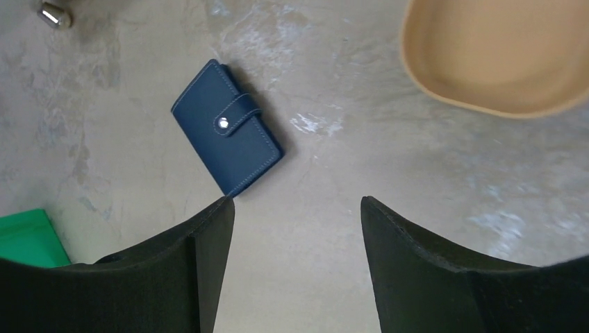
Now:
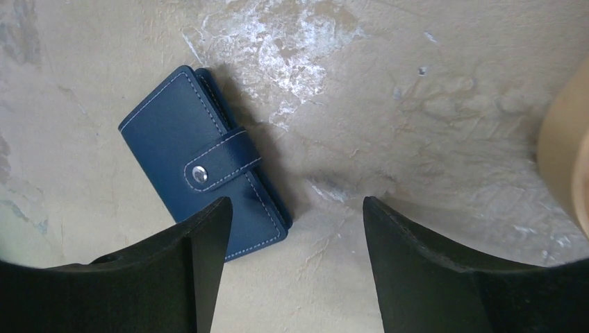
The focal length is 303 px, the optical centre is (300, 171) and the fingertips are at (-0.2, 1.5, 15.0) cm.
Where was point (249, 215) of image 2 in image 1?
[254, 146]
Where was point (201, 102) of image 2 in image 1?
[222, 78]
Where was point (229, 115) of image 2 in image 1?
[240, 88]
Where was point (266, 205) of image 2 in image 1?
[265, 135]
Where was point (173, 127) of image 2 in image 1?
[206, 98]
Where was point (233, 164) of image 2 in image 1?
[243, 111]
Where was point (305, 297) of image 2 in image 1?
[300, 214]
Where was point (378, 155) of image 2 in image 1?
[330, 95]
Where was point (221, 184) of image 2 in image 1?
[236, 127]
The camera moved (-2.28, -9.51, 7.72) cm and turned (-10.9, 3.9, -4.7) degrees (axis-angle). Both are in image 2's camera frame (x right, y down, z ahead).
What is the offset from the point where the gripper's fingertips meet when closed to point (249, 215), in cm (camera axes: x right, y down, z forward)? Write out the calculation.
In image 1: (254, 146)
Lens distortion: small
Corrected for the turn = (254, 146) rotated by (10.9, -3.9, 4.7) degrees = (235, 81)
Disparity in y = 81 - 215 = -134 px
Pixels from centre = 81 - 171 = -90 px
Depth = (focal length · move down - pixels from centre · move ahead) / disparity = (303 · (-9.51) - (-90) · 7.72) / (-134) = (-2881.53 - (-694.8)) / (-134) = -2186.73 / (-134) = 16.3 cm
Right of the camera = (x - centre x) · depth / focal length = (249 - 300) · 16.3 / 303 = -2.7 cm
Down from the camera = (y - centre y) · depth / focal length = (215 - 171) · 16.3 / 303 = 2.4 cm
Offset = (right, down, depth) - fingertips = (-2.7, 2.4, 16.3) - (-0.2, 1.5, 15.0) = (-2.5, 0.9, 1.3) cm
Would closing now pinch that exact spot? maybe
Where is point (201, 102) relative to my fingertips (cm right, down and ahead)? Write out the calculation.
In image 1: (222, 78)
Lens distortion: small
Corrected for the turn = (222, 78) rotated by (10.9, -3.9, 4.7) degrees = (203, 0)
Disparity in y = 0 - 102 = -102 px
Pixels from centre = 0 - 171 = -171 px
Depth = (focal length · move down - pixels from centre · move ahead) / disparity = (303 · (-9.51) - (-171) · 7.72) / (-102) = (-2881.53 - (-1320.12)) / (-102) = -1561.41 / (-102) = 15.3 cm
Right of the camera = (x - centre x) · depth / focal length = (201 - 300) · 15.3 / 303 = -5.0 cm
Down from the camera = (y - centre y) · depth / focal length = (102 - 171) · 15.3 / 303 = -3.5 cm
Offset = (right, down, depth) - fingertips = (-5.0, -3.5, 15.3) - (-0.2, 1.5, 15.0) = (-4.8, -5.0, 0.3) cm
Would closing now pinch that exact spot? no
